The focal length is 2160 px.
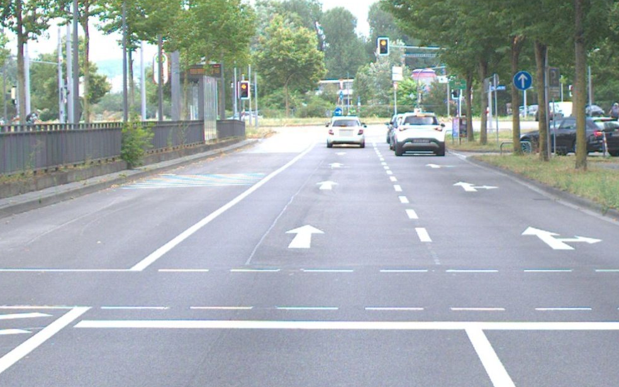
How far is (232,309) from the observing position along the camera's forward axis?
55.0ft

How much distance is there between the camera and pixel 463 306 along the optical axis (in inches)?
671

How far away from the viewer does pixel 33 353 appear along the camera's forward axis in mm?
13739

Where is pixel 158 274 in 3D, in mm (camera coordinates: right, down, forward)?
(-1418, 752, 20366)

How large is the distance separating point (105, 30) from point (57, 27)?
9351mm

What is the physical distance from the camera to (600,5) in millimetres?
51344

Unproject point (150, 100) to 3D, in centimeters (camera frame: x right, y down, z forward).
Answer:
(-457, -265, 6193)

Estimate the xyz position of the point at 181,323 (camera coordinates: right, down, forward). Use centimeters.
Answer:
(-93, 93, 1569)

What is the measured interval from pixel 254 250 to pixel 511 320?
773 centimetres

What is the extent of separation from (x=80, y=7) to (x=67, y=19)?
29.6ft

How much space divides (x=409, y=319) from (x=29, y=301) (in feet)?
11.0

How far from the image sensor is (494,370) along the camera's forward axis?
42.7 feet

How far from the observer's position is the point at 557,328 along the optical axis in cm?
1539

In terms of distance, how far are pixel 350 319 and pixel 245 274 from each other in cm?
461

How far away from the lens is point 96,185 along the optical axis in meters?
40.2

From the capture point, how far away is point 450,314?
16.4m

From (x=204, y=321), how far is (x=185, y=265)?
18.4 feet

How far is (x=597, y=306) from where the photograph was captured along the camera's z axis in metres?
17.1
